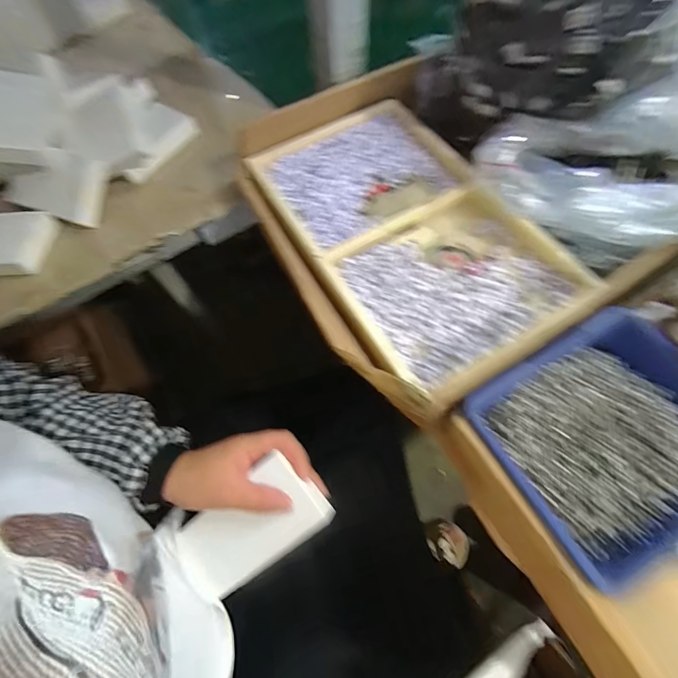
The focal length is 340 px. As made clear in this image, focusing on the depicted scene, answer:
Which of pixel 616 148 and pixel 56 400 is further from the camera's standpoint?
pixel 616 148

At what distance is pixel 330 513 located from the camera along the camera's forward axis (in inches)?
11.55

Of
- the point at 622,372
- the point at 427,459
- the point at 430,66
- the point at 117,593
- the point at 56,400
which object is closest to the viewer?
the point at 117,593

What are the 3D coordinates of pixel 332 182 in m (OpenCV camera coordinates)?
(-0.007, -0.165, 0.357)

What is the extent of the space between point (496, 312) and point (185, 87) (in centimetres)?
53.6

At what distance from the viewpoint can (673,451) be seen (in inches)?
8.38

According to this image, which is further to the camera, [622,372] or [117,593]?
[622,372]

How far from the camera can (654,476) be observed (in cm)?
20.8

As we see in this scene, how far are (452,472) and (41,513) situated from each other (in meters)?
0.933

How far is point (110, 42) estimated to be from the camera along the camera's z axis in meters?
0.605

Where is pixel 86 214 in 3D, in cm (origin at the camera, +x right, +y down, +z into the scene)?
(-34.8, -17.2, 46.5)

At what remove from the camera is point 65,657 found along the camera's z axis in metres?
0.170

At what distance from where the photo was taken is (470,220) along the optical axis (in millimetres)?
343

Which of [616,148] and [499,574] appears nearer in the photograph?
[616,148]

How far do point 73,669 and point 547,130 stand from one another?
1.691ft

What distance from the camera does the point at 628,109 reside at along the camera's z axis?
0.314 m

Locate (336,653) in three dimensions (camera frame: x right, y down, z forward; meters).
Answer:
(-0.003, 0.379, 0.406)

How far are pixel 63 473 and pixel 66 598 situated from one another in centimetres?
7.5

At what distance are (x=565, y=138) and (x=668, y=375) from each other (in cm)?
24.4

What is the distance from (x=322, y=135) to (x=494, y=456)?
0.369m

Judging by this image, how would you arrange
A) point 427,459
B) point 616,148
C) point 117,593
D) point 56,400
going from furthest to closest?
point 427,459, point 616,148, point 56,400, point 117,593

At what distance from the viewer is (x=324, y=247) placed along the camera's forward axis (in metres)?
0.333

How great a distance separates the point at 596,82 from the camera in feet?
0.983
